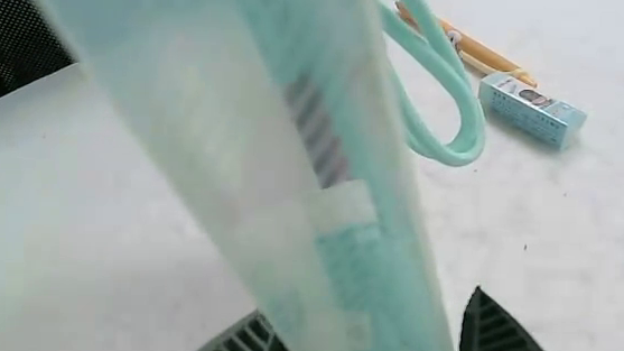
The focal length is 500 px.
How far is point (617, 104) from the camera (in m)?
0.245
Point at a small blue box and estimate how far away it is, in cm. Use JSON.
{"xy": [548, 119], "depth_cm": 23.3}
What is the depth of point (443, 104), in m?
0.274
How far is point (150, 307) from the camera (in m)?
0.240
